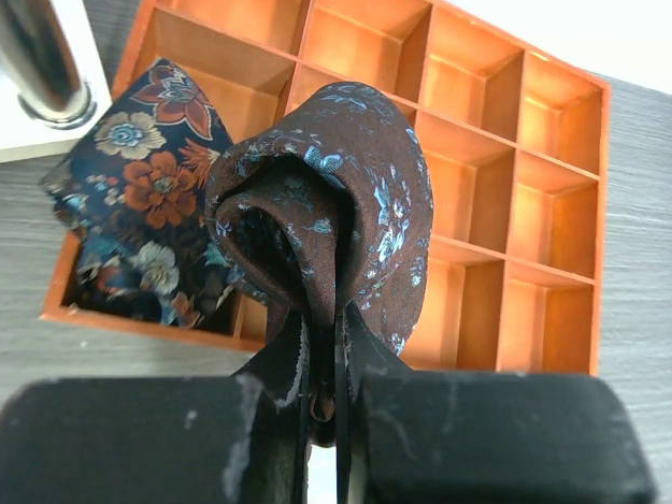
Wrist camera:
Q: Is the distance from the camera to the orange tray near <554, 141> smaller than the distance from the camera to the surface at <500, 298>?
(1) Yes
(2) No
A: (2) No
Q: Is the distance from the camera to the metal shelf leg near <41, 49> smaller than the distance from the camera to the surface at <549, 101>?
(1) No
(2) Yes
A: (2) Yes
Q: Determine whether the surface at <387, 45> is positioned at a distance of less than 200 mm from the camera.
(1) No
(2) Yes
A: (1) No
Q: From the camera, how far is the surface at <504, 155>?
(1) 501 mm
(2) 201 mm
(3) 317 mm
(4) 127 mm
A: (3) 317 mm
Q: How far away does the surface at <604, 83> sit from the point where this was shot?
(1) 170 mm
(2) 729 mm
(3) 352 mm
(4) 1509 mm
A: (3) 352 mm
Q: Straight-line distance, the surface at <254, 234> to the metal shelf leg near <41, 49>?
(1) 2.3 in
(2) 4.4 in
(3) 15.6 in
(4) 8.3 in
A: (2) 4.4 in
